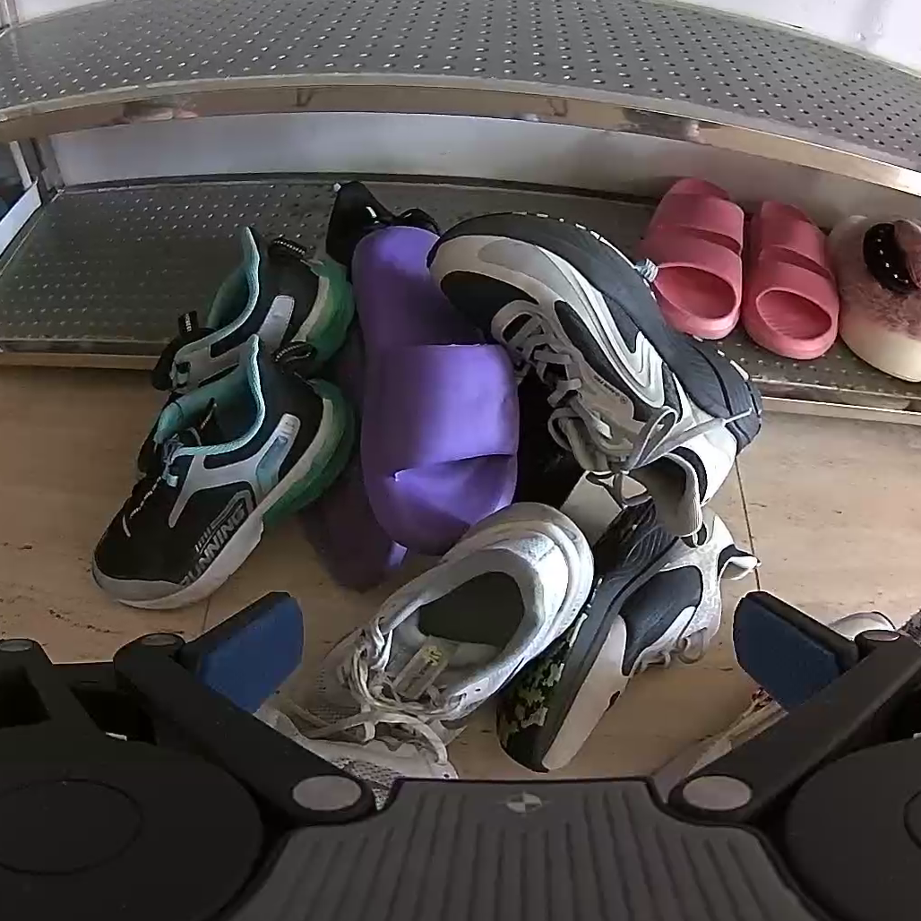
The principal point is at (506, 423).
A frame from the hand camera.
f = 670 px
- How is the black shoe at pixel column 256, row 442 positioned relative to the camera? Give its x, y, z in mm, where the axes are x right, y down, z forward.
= -174, 8, 408
